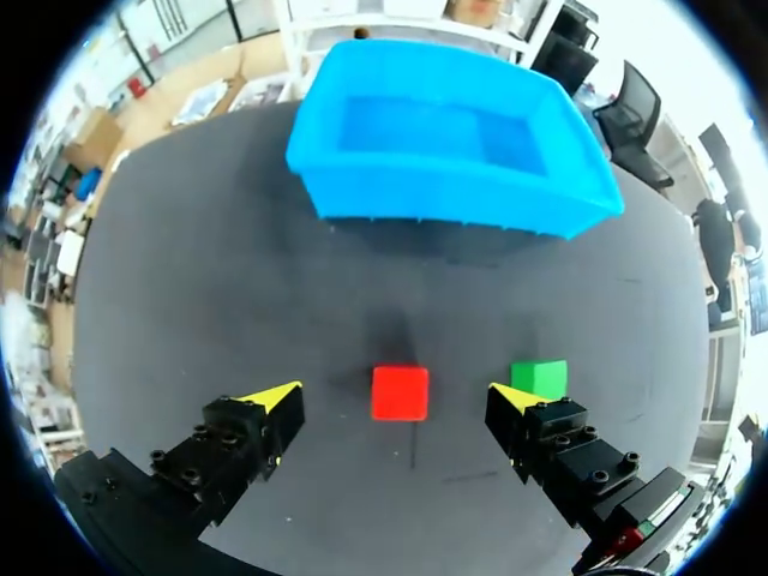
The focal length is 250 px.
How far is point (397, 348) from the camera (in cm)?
16.2
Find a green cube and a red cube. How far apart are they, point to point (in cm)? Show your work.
Green cube: at (538, 378), depth ≈ 13.7 cm
Red cube: at (399, 394), depth ≈ 12.9 cm
Difference in the image plane ≈ 8.9 cm
Depth difference = 13.7 − 12.9 = 0.8 cm
Total distance = √(difference in the image plane² + depth difference²) = √(8.9² + 0.8²) = 8.9 cm
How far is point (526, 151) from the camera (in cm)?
20.6
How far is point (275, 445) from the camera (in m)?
0.072
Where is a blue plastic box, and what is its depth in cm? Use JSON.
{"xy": [444, 199], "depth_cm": 15.1}
